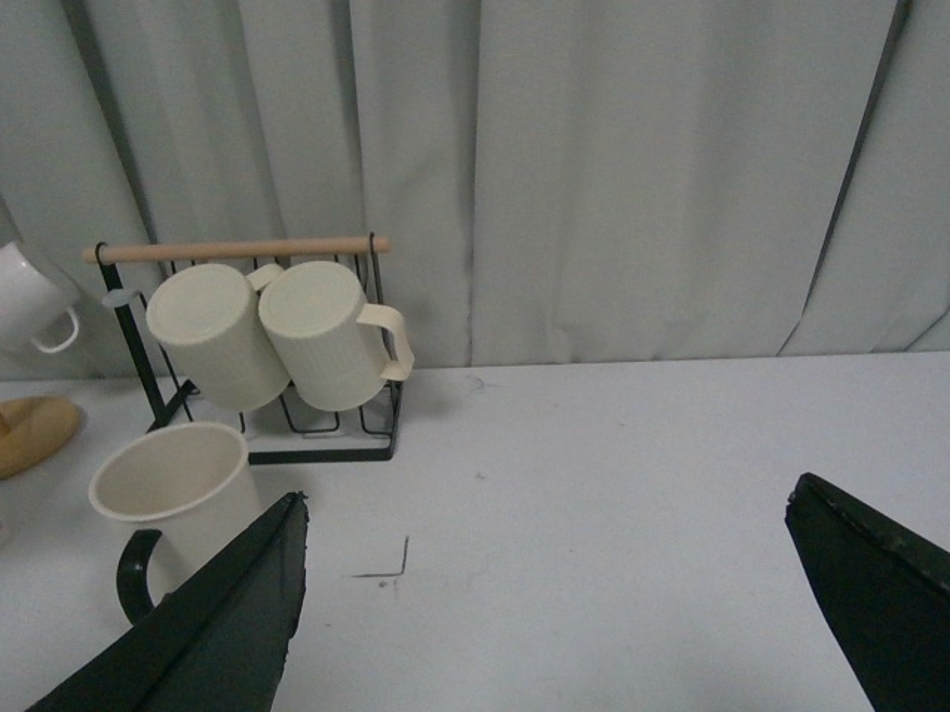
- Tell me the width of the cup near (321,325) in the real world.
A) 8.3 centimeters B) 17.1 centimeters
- A)
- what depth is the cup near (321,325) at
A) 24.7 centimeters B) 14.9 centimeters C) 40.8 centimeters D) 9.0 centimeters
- C)
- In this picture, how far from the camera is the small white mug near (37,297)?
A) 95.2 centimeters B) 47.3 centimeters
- B)
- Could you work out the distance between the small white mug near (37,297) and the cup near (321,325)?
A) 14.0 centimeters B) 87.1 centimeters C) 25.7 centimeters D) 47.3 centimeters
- C)
